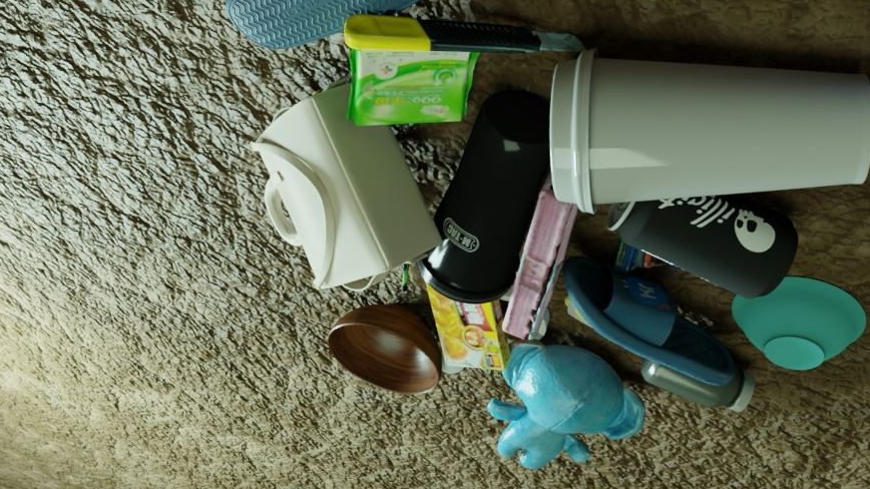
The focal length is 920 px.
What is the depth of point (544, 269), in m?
0.86
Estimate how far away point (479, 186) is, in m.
0.82
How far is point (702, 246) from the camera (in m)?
0.77
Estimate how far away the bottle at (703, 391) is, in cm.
98.4
